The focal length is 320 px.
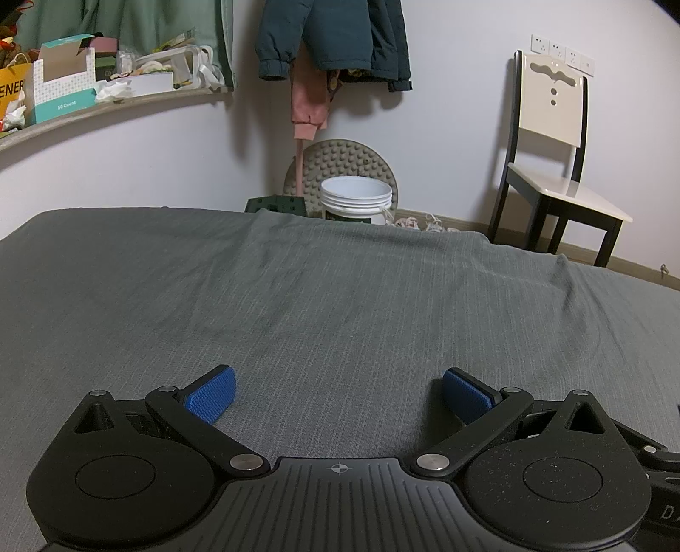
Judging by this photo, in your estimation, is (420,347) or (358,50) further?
(358,50)

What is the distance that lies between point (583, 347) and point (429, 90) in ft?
3.997

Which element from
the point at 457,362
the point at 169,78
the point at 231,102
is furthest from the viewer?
the point at 231,102

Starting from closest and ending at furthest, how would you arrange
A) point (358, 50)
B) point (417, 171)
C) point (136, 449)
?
point (136, 449) < point (358, 50) < point (417, 171)

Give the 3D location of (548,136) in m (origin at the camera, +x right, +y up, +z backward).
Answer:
(0.827, 0.619, -0.925)

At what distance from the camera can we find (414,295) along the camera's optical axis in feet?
0.637

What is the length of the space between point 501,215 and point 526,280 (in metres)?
1.169

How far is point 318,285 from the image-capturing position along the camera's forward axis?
0.198 m

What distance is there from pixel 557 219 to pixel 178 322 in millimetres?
1484

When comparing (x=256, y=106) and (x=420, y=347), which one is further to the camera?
(x=256, y=106)

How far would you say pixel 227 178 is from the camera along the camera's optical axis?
0.990 meters

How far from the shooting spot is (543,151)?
3.330 feet

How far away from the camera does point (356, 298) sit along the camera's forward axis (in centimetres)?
19.0

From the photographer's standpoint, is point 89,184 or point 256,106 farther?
point 256,106

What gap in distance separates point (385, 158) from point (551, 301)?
119.5 centimetres

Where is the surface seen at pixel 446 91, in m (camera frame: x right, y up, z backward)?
(0.431, 0.800, -1.007)

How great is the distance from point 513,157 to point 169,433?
4.243 ft

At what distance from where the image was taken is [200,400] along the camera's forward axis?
103 mm

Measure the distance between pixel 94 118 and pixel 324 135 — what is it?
0.969 meters

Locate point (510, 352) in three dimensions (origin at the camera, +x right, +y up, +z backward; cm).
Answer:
(9.7, -3.2, -15.7)

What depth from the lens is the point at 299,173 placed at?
44.01 inches

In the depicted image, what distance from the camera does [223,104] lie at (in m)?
0.836

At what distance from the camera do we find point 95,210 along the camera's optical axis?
1.026ft
